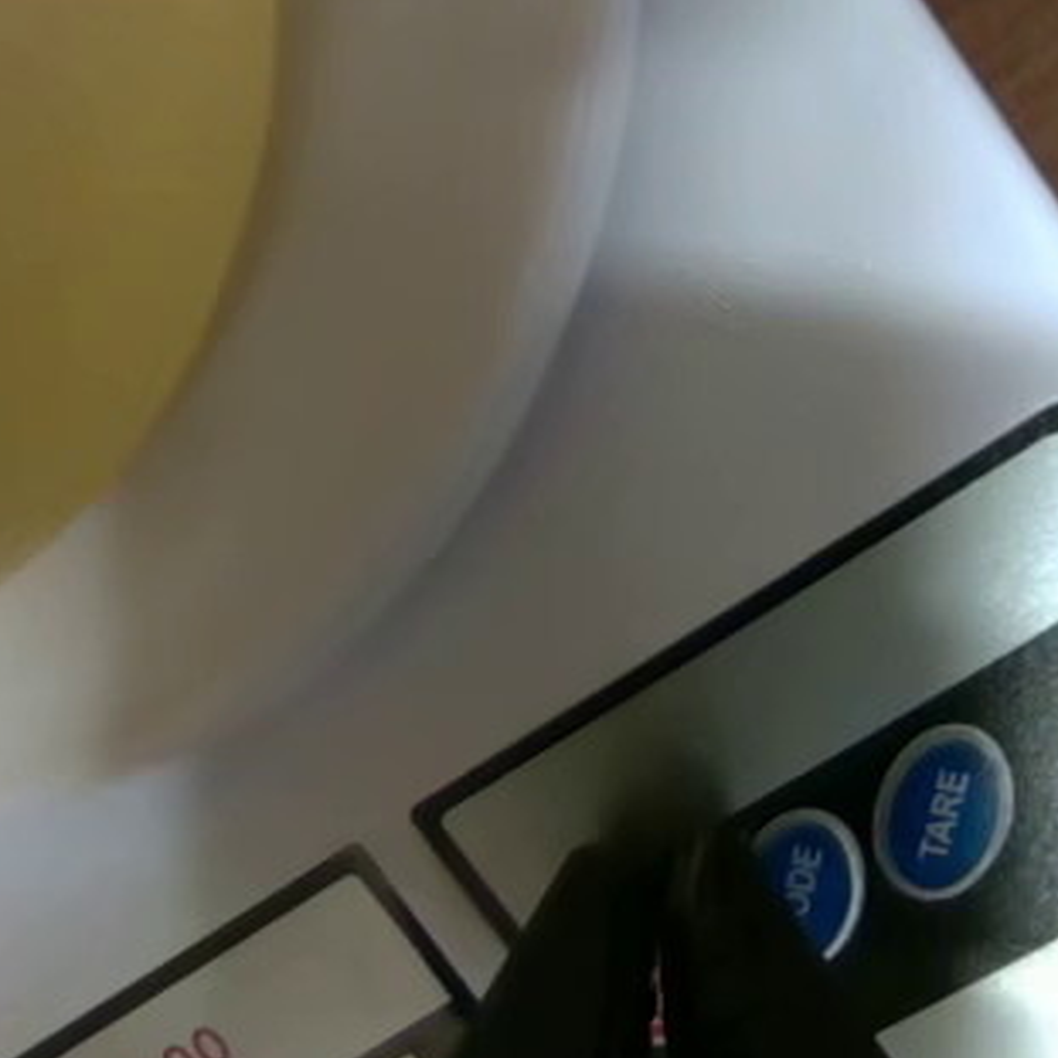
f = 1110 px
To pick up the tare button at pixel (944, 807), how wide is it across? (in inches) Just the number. 0.4
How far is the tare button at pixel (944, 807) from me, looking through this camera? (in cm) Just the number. 9.1
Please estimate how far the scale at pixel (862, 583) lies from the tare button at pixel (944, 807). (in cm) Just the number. 2.0
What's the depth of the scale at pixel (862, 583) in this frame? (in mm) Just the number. 89
